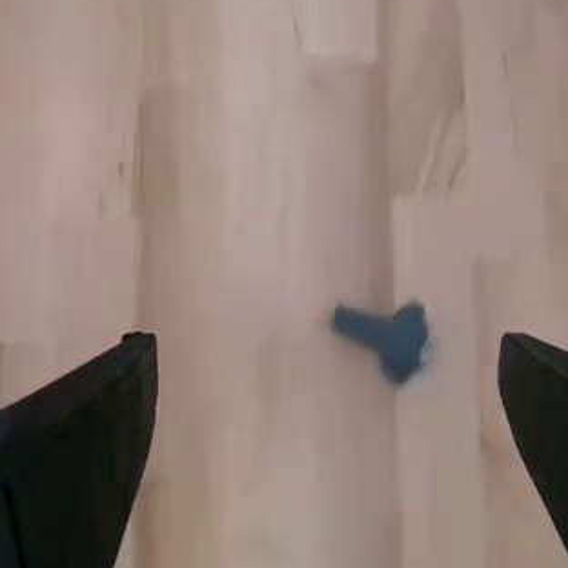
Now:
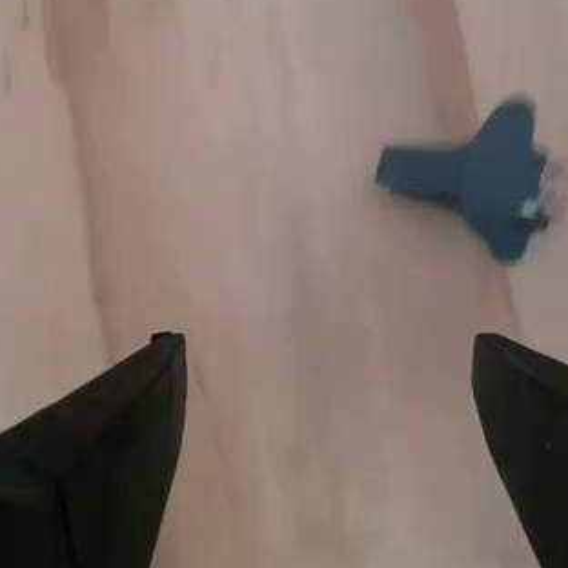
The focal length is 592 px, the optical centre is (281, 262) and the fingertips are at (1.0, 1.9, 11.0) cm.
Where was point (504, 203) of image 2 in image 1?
[405, 350]
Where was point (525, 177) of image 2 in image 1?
[418, 335]
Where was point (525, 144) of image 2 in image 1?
[419, 320]
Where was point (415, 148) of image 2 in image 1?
[356, 311]
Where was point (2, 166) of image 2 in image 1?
[85, 266]
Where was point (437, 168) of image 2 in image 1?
[367, 325]
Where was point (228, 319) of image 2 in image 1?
[217, 399]
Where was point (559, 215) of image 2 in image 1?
[431, 364]
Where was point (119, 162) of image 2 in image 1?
[166, 282]
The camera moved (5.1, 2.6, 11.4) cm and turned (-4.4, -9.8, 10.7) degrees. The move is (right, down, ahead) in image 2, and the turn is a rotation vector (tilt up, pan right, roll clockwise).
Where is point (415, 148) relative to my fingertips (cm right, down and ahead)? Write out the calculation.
Same point in image 1: (356, 311)
Lens distortion: small
Without the rotation = (356, 311) rotated by (4.4, 9.8, -10.7) degrees = (465, 242)
Parallax in y = 242 − 148 = 94 px
Pixels from centre = 242 − 262 = -20 px
Depth = (focal length × move down − pixels from centre × move ahead) ÷ parallax = (592 × 2.6 − (-20) × 11.4) ÷ 94 = (1539.2 − (-228)) ÷ 94 = 1767.2 ÷ 94 = 18.8 cm
Right of the camera = (x − centre x) × depth ÷ focal length = (415 − 281) × 18.8 ÷ 592 = 4.3 cm
Down from the camera = (y − centre y) × depth ÷ focal length = (148 − 262) × 18.8 ÷ 592 = -3.6 cm
Offset = (right, down, depth) − fingertips = (4.3, -3.6, 18.8) − (1.0, 1.9, 11.0) = (3.3, -5.5, 7.8) cm
Between the fingers? no
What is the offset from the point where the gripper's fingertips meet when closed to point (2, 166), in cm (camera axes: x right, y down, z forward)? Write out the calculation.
Same point in image 1: (85, 266)
Lens distortion: small
Without the rotation = (85, 266) rotated by (4.4, 9.8, -10.7) degrees = (192, 247)
Parallax in x = 192 − 2 = 190 px
Pixels from centre = 192 − 281 = -89 px
Depth = (focal length × move right − pixels from centre × move ahead) ÷ parallax = (592 × 5.1 − (-89) × 11.4) ÷ 190 = (3019.2 − (-1014.6)) ÷ 190 = 4033.8 ÷ 190 = 21.2 cm
Right of the camera = (x − centre x) × depth ÷ focal length = (2 − 281) × 21.2 ÷ 592 = -10.0 cm
Down from the camera = (y − centre y) × depth ÷ focal length = (166 − 262) × 21.2 ÷ 592 = -3.4 cm
Offset = (right, down, depth) − fingertips = (-10.0, -3.4, 21.2) − (1.0, 1.9, 11.0) = (-11.0, -5.3, 10.2) cm
Between the fingers? no
